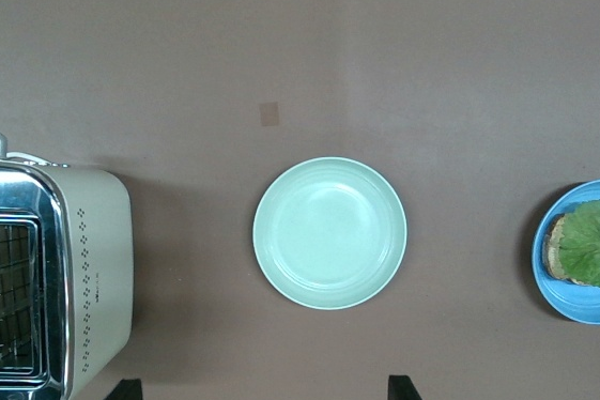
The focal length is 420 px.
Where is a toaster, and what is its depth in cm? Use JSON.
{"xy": [42, 228], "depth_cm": 36.8}
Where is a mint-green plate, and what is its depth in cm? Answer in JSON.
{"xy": [329, 226], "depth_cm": 55.3}
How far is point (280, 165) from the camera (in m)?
0.550
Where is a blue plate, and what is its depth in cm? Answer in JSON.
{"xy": [588, 305], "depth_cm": 56.8}
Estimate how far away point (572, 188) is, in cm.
56.4
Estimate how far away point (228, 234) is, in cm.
55.8
